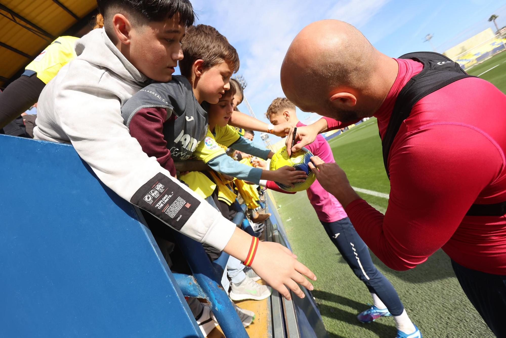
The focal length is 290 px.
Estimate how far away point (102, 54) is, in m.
0.71
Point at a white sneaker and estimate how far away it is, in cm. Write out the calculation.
Location: (249, 290)
Edges: (230, 290), (271, 290)
Span in pixels = 271 - 230 = 41 px
True span ~ 19.9 cm
Distance = focal length * true span / span in pixels = 290 * 19.9 / 41 = 140.8 cm
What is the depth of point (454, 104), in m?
0.64
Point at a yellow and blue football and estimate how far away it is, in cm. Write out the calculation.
Location: (297, 164)
Edges: (279, 149), (310, 185)
Span in pixels = sqrt((310 - 279)**2 + (185 - 149)**2) = 48 px
True span ~ 20.6 cm
Distance = focal length * true span / span in pixels = 290 * 20.6 / 48 = 124.5 cm
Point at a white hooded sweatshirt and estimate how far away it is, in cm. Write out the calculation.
Location: (112, 141)
Edges: (63, 67), (217, 248)
Span in pixels = sqrt((217 - 63)**2 + (248 - 67)**2) = 238 px
True span ~ 51.6 cm
Distance = focal length * true span / span in pixels = 290 * 51.6 / 238 = 62.9 cm
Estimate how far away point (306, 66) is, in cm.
78.3
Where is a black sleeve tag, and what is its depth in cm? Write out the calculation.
Location: (166, 201)
Edges: (139, 188), (192, 213)
Span in pixels = sqrt((192 - 139)**2 + (213 - 188)**2) = 59 px
True span ~ 12.7 cm
Distance = focal length * true span / span in pixels = 290 * 12.7 / 59 = 62.4 cm
